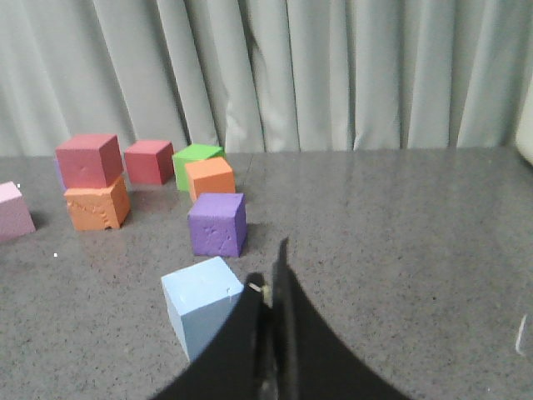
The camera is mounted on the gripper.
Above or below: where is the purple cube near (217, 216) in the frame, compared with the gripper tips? above
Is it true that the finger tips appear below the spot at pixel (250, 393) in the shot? no
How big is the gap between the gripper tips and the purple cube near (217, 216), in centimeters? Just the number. 37.3
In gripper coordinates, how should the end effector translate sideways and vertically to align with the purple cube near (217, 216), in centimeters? left 6.0, down 12.8
